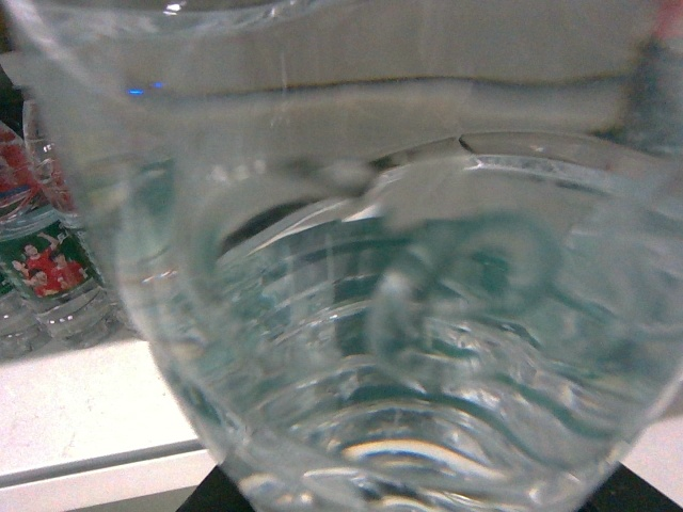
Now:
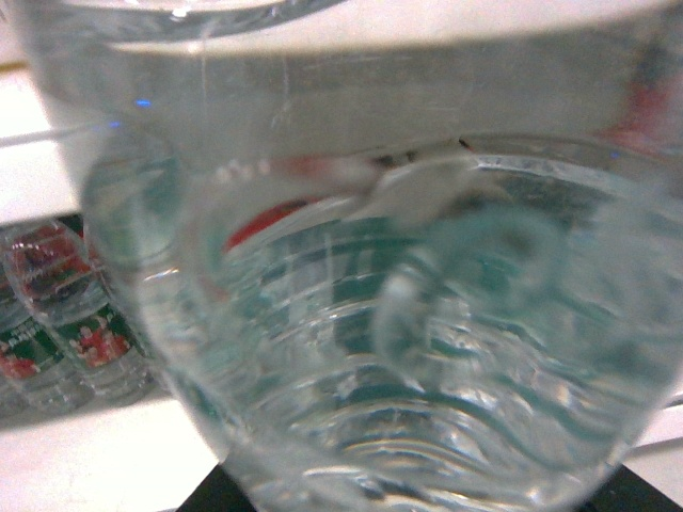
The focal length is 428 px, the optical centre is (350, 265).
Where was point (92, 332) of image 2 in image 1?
[39, 252]
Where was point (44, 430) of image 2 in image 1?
out of view
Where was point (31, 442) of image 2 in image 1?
out of view
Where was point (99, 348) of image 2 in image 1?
[49, 273]
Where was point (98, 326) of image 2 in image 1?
[47, 247]
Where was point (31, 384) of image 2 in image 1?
out of view
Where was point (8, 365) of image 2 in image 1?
out of view
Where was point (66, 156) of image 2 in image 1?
out of view
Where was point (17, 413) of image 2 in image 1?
out of view
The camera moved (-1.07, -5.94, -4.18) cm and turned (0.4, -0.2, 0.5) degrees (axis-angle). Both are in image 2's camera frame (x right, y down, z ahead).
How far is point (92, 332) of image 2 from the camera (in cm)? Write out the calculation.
In image 1: (39, 252)
Lens distortion: small
Corrected for the turn = (39, 252) rotated by (-0.4, 0.2, -0.5) degrees = (41, 258)
Shift in y = 258 - 332 = -74 px
Pixels from centre = 258 - 265 = -7 px
Depth = (focal length * move down - pixels from centre * move ahead) / shift = (428 * (-5.94) - (-7) * (-4.18)) / (-74) = (-2542.32 - 29.26) / (-74) = -2571.58 / (-74) = 34.8 cm
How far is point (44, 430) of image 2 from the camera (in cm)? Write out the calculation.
In image 1: out of view, so can't triangulate
Estimated depth ~ 39.9 cm
